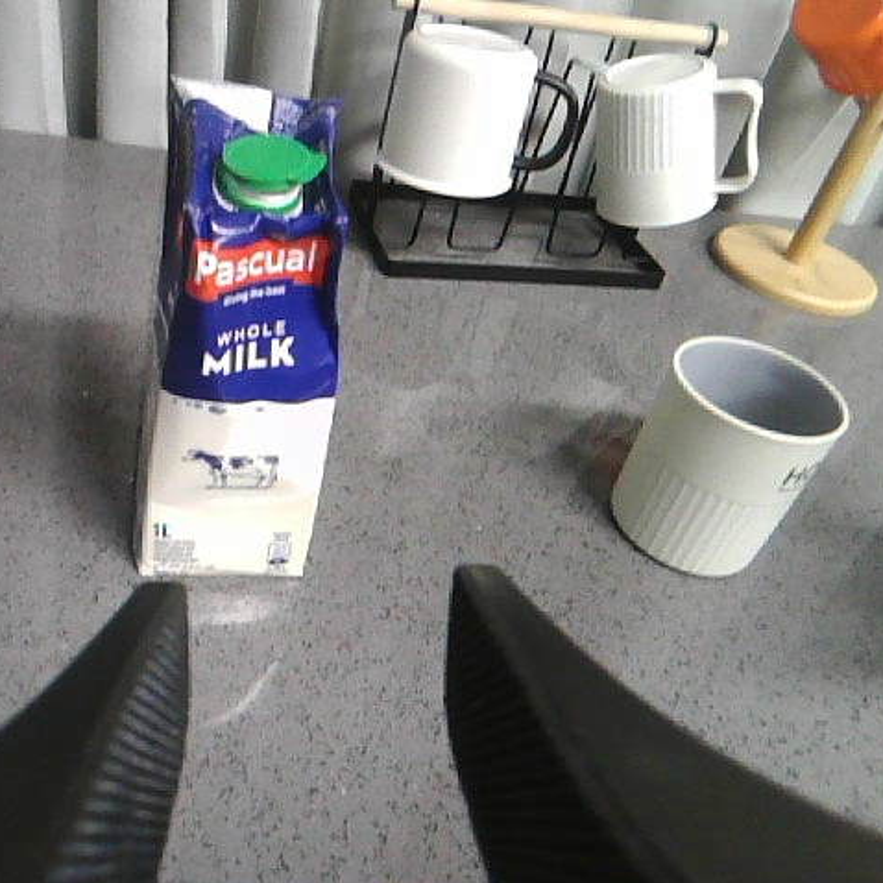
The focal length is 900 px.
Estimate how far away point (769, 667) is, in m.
0.420
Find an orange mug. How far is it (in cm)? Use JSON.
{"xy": [863, 45], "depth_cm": 60.6}
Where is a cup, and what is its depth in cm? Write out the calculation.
Pixel: (736, 479)
Opposite edges: (673, 565), (780, 351)
Apparent size = √((780 - 673)² + (565 - 351)²) = 239 px
Real size ≈ 12.2 cm
Distance = focal length × real size / apparent size = 900 × 12.2 / 239 = 45.9 cm
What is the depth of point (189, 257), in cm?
30.1
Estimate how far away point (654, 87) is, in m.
0.593
